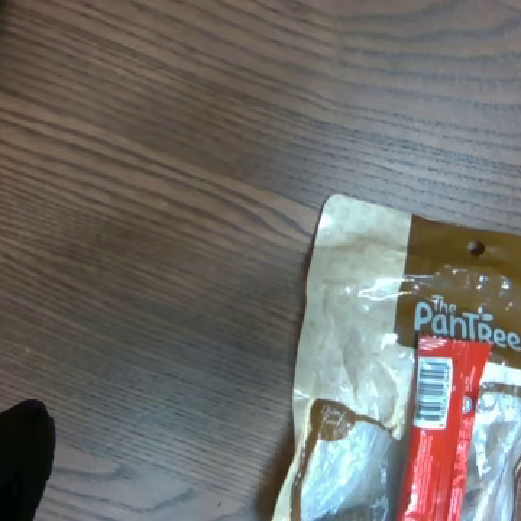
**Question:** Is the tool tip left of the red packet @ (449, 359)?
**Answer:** Yes

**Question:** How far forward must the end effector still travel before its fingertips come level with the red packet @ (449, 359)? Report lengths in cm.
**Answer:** 10.1

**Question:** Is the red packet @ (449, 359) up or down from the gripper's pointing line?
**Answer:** down

